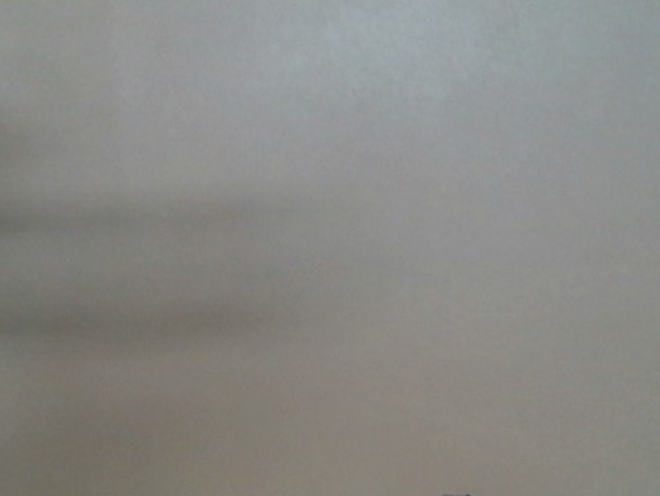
I need to know if the plain brown table cloth at column 425, row 152 is closer than 50 inches to the camera. Yes or no? Answer: yes
Is the spot at pixel column 594, row 232 less than 21 inches away from where the picture was taken? Yes or no? Answer: no
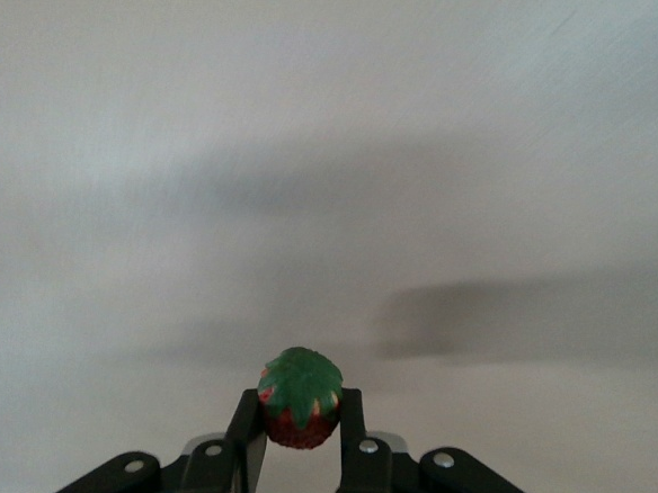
I need to know if the green leafy cap at column 300, row 399 is closer than 3 inches to the camera. Yes or no? Answer: no
Is the spot at pixel column 193, row 405 less than 20 inches away from where the picture was taken? Yes or no? Answer: yes
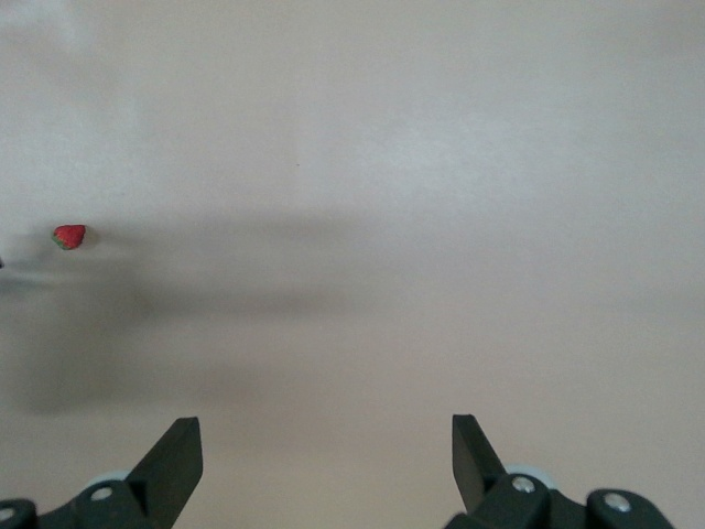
I need to know if the lone berry at column 68, row 236 is closer than 11 inches to the camera. Yes or no? Answer: no
Is the spot at pixel column 72, row 396 less than 40 inches away from where the picture was taken? Yes or no? Answer: yes
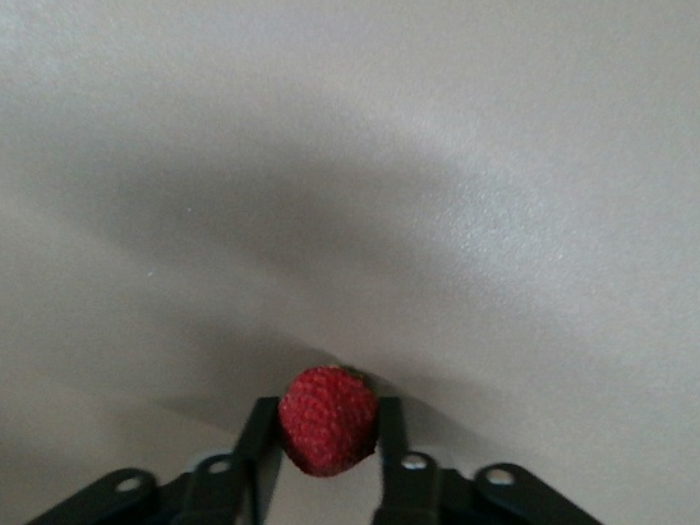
I need to know if the spot at pixel column 221, row 282 is closer than 3 inches to the camera. Yes or no? Answer: no
Is the berry at column 328, row 419 less than 2 inches away from where the picture was taken? Yes or no? Answer: no
